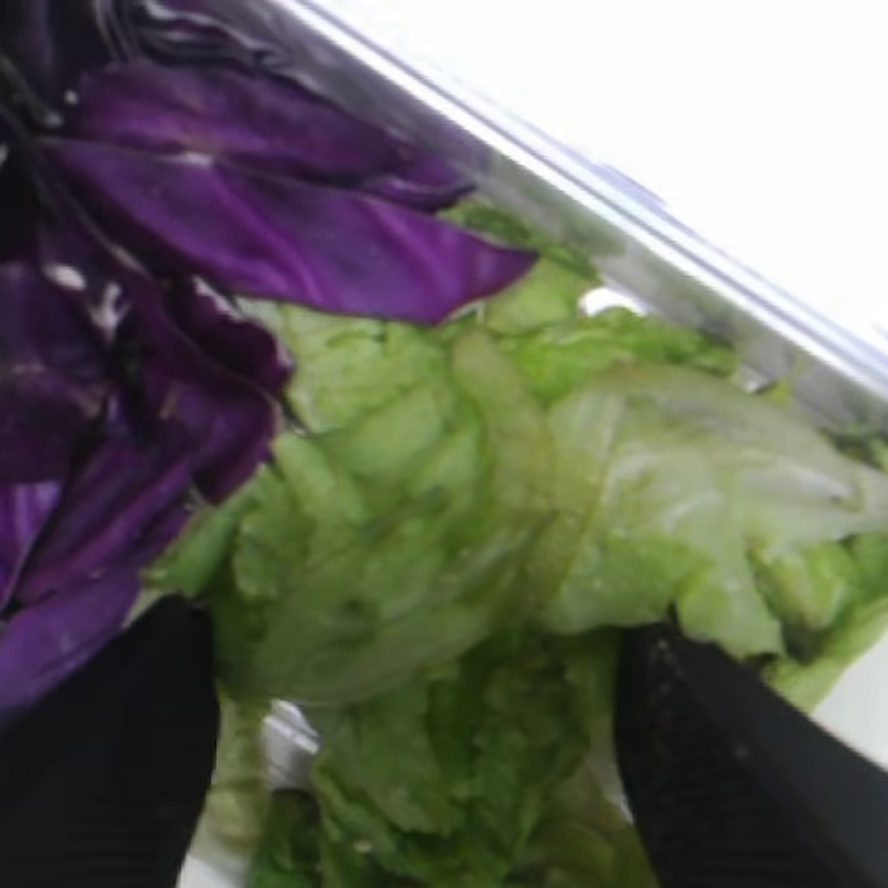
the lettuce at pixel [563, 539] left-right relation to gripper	right
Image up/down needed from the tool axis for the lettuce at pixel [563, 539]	up
